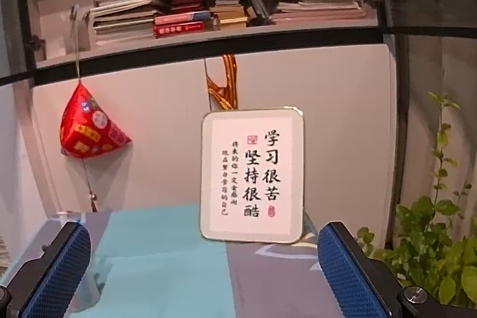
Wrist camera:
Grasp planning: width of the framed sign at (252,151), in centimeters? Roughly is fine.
approximately 19 centimeters

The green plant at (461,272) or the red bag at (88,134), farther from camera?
the red bag

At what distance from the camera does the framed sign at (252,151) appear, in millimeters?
approximately 601 millimeters

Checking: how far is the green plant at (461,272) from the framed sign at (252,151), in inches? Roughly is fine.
approximately 20 inches

